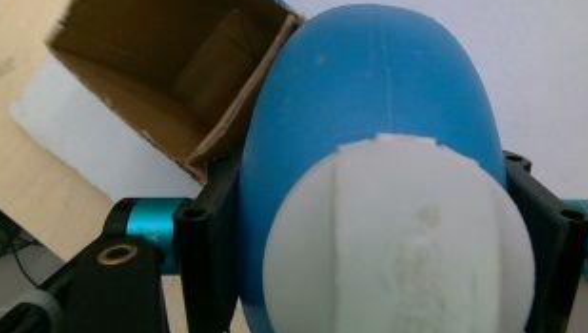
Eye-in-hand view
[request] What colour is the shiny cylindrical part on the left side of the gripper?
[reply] Teal blue
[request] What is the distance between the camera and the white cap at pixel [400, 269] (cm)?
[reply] ~5.2 centimetres.
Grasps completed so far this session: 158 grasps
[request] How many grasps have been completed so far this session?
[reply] 158 grasps
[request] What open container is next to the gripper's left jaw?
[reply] A cardboard box
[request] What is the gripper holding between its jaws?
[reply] A rounded blue and white object
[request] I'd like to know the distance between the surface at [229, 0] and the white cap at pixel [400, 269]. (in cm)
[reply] ~33.6 centimetres.
